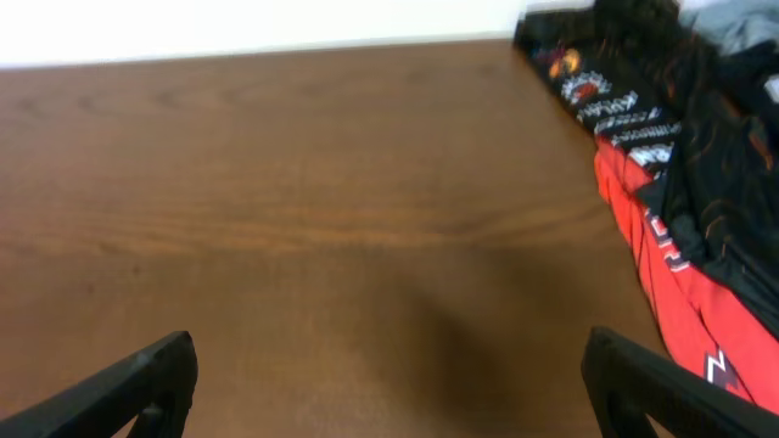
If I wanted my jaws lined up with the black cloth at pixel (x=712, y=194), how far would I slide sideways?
Probably 0.242 m to the right.
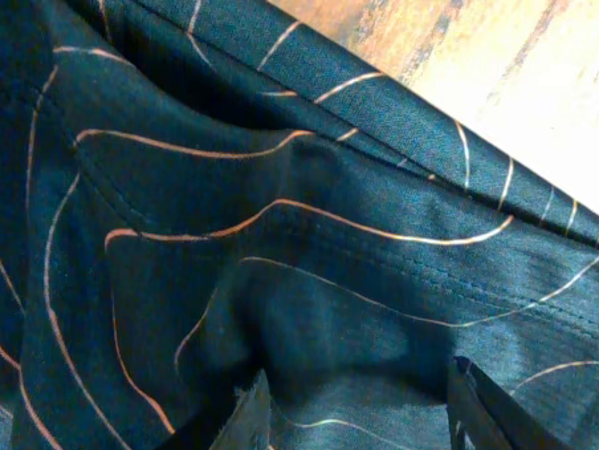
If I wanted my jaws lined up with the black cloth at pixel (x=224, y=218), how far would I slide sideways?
Probably 0.026 m to the left.
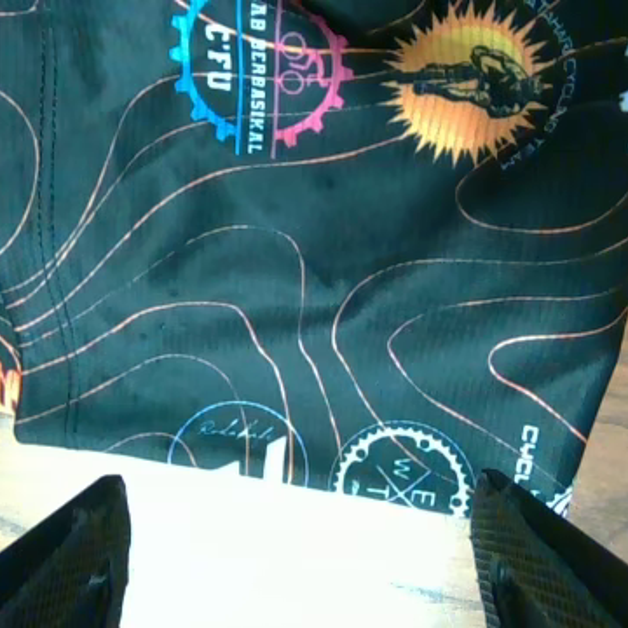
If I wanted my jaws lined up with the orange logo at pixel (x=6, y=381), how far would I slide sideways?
Probably 0.097 m to the left.
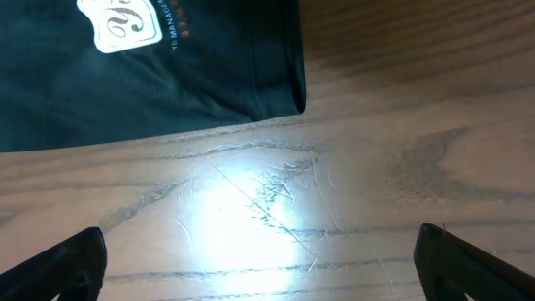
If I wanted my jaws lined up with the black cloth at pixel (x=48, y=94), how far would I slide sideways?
Probably 0.122 m to the left.
